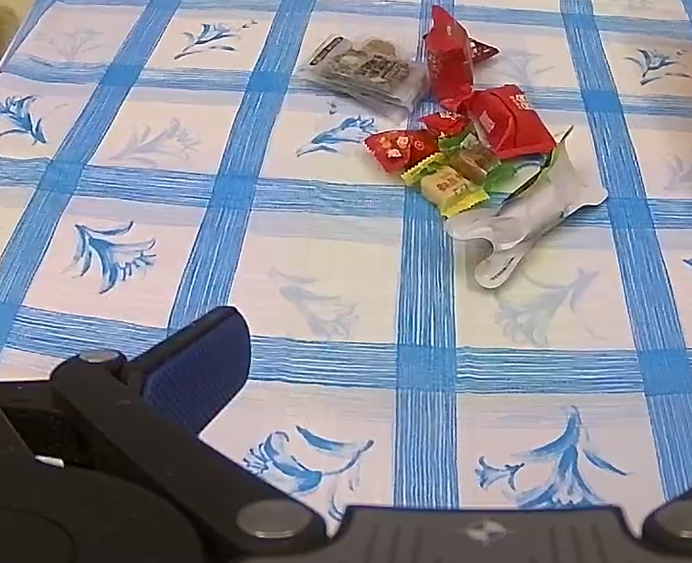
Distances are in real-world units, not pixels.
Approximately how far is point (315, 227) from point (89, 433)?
1.064ft

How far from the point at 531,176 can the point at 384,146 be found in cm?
9.3

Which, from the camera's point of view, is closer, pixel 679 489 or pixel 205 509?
pixel 205 509

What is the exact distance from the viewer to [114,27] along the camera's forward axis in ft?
1.797

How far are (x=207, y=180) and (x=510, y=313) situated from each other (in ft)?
0.651

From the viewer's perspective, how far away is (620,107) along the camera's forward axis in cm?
47.1

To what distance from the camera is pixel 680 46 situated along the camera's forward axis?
0.516 meters

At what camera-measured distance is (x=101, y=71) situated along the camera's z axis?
510mm

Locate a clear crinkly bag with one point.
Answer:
(371, 74)

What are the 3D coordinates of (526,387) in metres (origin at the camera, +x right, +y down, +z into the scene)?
(0.085, 0.052, 0.337)

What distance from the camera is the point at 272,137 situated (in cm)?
45.9

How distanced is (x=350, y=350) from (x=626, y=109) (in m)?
0.273

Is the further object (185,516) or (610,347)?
(610,347)

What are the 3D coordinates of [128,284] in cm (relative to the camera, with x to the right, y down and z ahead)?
(-12.0, 0.5, 38.4)

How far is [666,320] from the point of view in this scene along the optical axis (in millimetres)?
353

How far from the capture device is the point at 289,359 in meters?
0.353

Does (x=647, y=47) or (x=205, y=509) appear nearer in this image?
(x=205, y=509)

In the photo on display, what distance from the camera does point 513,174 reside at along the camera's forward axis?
42.5cm
